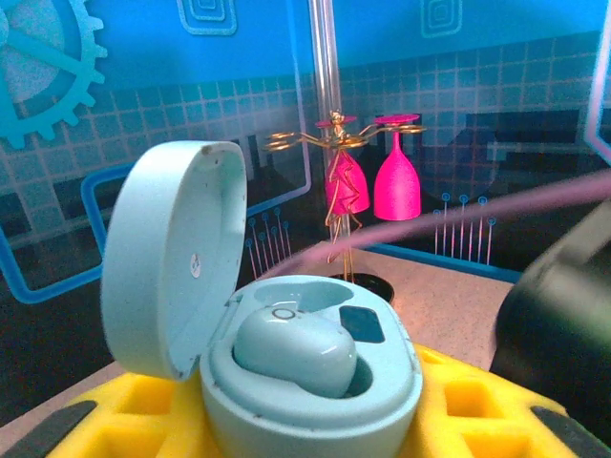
Depth reading at the open case located at (315, 391), in cm? Return JSON.
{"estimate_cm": 5.5}
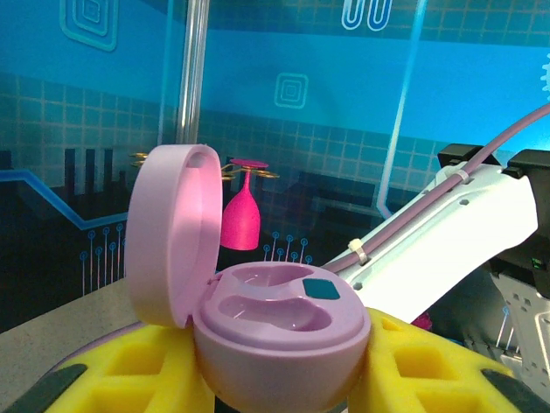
Depth reading at pixel (547, 310), in cm? Return JSON.
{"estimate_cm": 28.1}
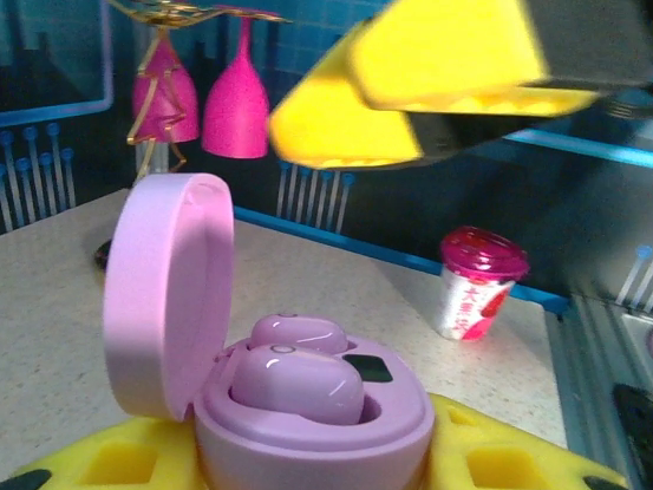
Depth reading at the purple charging case located at (313, 446), in cm? Return JSON.
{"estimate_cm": 5.8}
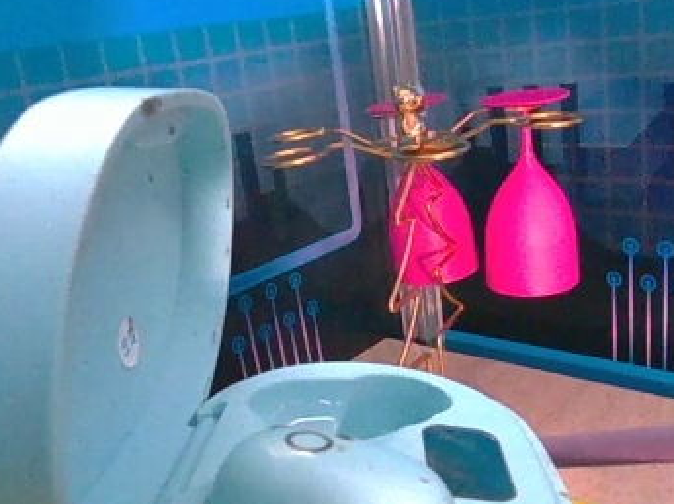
Depth reading at pixel (387, 327), in cm? Return JSON.
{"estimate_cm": 97.3}
